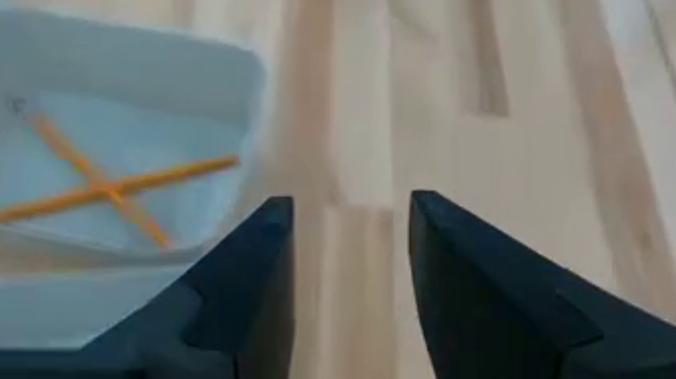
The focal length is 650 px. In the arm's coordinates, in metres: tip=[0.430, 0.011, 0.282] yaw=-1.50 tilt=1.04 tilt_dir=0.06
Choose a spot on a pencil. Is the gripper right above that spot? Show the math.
Pencil: pixel (187, 171)
Spot straight below the gripper: below the picture
Gap right in the picture ~ -0.075 m
Gap up in the picture ~ 0.190 m
Picture right, in the arm's axes = (cos(yaw), sin(yaw)) = (cos(-1.50), sin(-1.50)) = (0.071, -0.997)
Picture up, in the arm's axes = (-sin(yaw), cos(yaw)) = (0.997, 0.071)
Move = gap right * picture right + gap up * picture up = -0.075 * (0.071, -0.997) + 0.190 * (0.997, 0.071) = (0.184, 0.088) m
New position = tip + move = (0.430, 0.011) + (0.184, 0.088) = (0.614, 0.099) m
Distance to move = sqrt(0.184**2 + 0.088**2) = 0.204 m
Lined up (within 0.02 m)? 0.204 >= 0.02, so no
